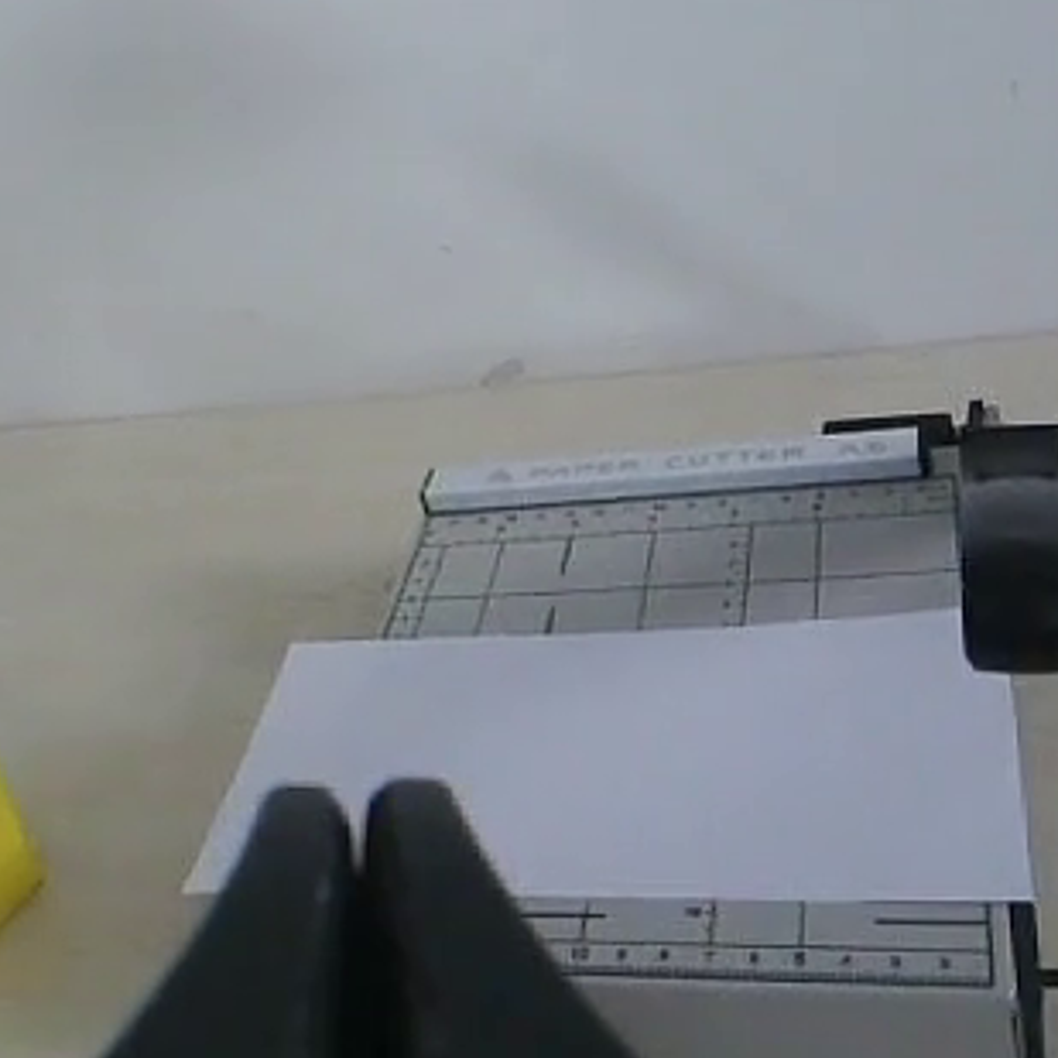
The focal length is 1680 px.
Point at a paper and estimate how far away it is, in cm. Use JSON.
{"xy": [806, 761], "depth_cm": 43.0}
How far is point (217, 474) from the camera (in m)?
0.730
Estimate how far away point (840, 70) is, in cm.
61.6
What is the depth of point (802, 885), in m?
0.396
